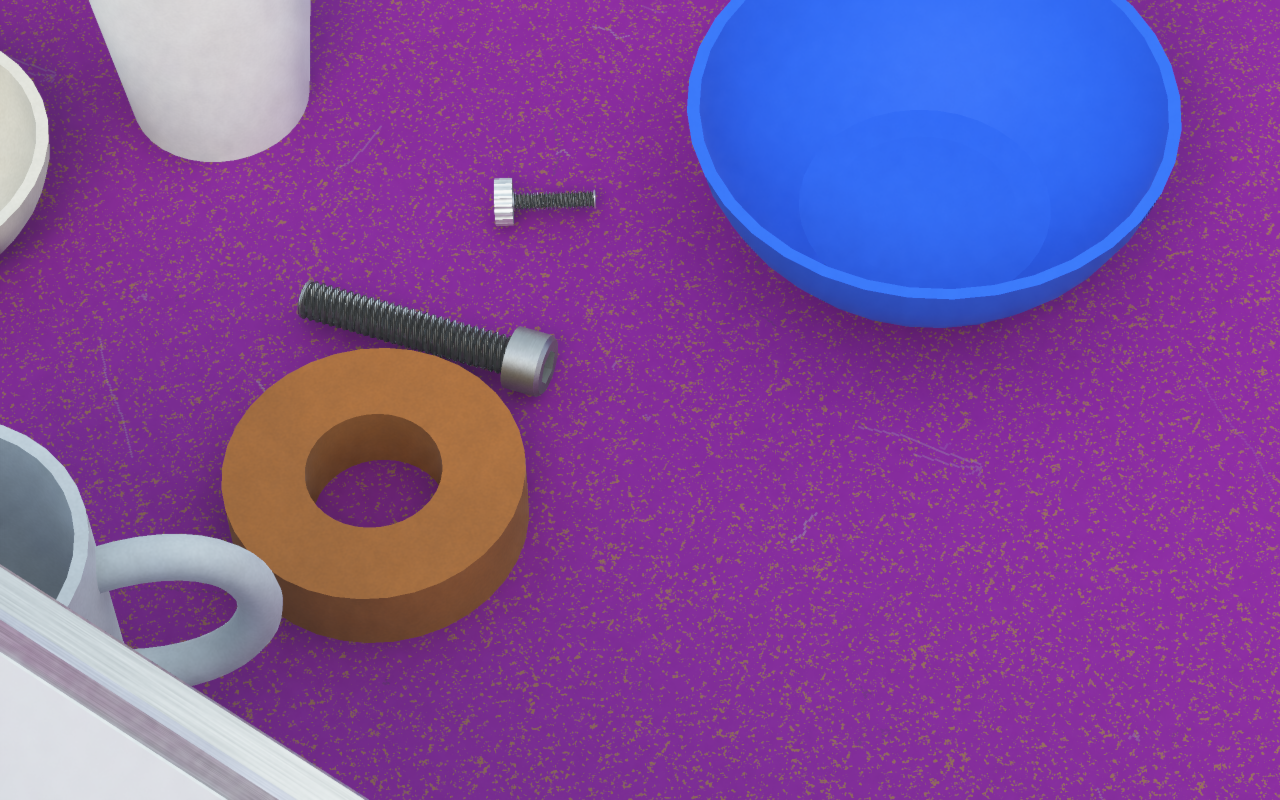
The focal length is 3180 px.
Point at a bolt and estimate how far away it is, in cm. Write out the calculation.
Position in the image: (437, 336)
Endpoints: (299, 296), (554, 368)
Apparent span = √((554 − 299)² + (368 − 296)²) = 265 px
Real span ≈ 6.5 cm
Distance = focal length × real span ÷ apparent span = 3180 × 6.5 ÷ 265 = 78.0 cm
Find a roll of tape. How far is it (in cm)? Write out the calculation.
Position in the image: (407, 555)
Endpoints: (229, 524), (525, 465)
Apparent span = √((525 − 229)² + (524 − 465)²) = 302 px
Real span ≈ 6.9 cm
Distance = focal length × real span ÷ apparent span = 3180 × 6.9 ÷ 302 = 72.7 cm
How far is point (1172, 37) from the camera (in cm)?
83.6
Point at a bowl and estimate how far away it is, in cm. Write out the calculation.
Position in the image: (934, 146)
Endpoints: (700, 164), (1173, 164)
Apparent span = 1173 − 700 = 473 px
Real span ≈ 11.2 cm
Distance = focal length × real span ÷ apparent span = 3180 × 11.2 ÷ 473 = 75.3 cm
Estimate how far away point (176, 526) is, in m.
0.751
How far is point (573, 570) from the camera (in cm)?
74.2
